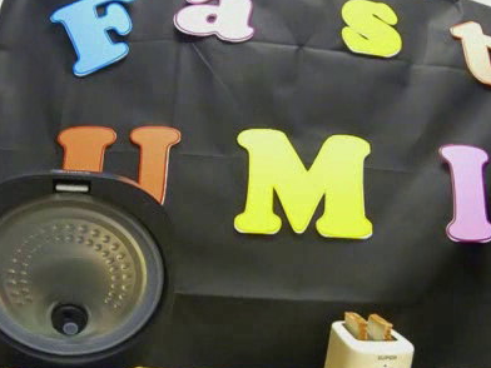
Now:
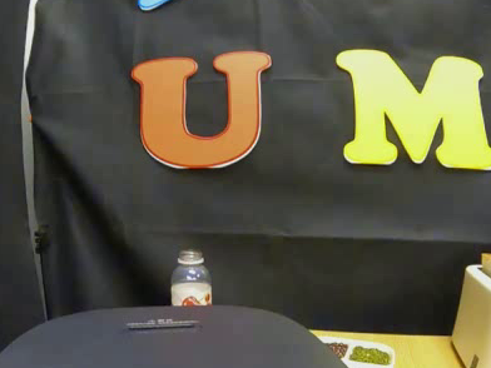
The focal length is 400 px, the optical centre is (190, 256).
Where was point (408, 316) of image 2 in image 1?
[283, 362]
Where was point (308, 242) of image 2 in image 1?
[196, 298]
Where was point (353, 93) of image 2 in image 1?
[248, 169]
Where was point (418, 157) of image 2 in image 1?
[300, 228]
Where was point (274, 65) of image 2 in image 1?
[183, 141]
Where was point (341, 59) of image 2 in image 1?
[242, 138]
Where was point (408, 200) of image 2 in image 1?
[289, 265]
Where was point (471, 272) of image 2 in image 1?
[335, 327]
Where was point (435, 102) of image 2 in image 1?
[320, 178]
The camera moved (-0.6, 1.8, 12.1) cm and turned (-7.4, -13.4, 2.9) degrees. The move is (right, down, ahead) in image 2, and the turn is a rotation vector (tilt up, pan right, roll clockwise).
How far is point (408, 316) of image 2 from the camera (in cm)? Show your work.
Match in image 1: (283, 362)
Lens distortion: too large to triangulate
Estimated depth: about 73.6 cm
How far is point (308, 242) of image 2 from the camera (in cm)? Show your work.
Match in image 1: (196, 298)
Lens distortion: too large to triangulate
Estimated depth: about 77.5 cm
